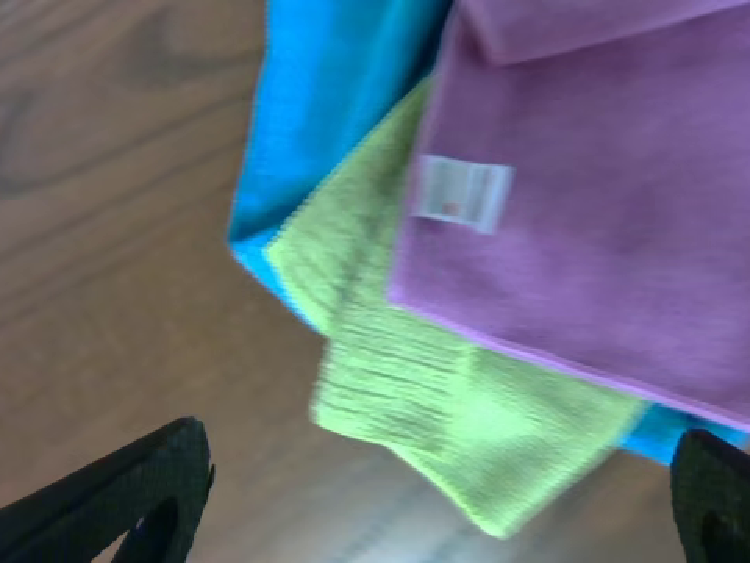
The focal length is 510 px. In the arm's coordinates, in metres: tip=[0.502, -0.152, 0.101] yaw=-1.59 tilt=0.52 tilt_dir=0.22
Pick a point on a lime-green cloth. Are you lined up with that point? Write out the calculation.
Lime-green cloth: at (502, 427)
Where the gripper would land: (469, 398)
Offset right in the image ≈ 0.011 m
Offset up in the image ≈ -0.011 m
Image right, in the arm's axes = (cos(yaw), sin(yaw)) = (cos(-1.59), sin(-1.59)) = (-0.019, -1.000)
Image up, in the arm's axes = (-sin(yaw), cos(yaw)) = (1.000, -0.019)
Move = offset right * image right + offset up * image up = 0.011 * (-0.019, -1.000) + (-0.011) * (1.000, -0.019) = (-0.011, -0.011) m
New position = tip + move = (0.502, -0.152) + (-0.011, -0.011) = (0.491, -0.163) m
Distance to move = sqrt((-0.011)^2 + (-0.011)^2) = 0.016 m
Lined up (within 0.02 m)? 0.016 < 0.02, so yes
